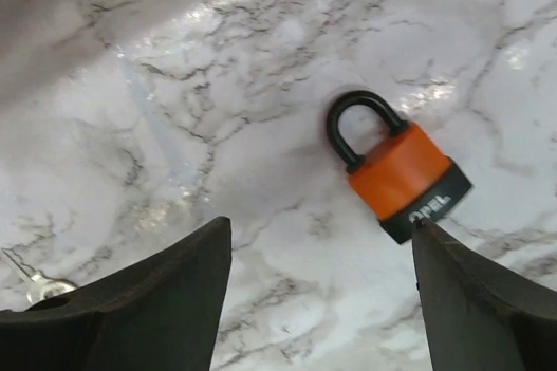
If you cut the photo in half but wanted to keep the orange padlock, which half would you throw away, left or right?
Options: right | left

left

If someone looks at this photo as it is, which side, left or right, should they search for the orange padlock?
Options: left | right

right

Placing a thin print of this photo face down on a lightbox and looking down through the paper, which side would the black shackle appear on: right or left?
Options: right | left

left

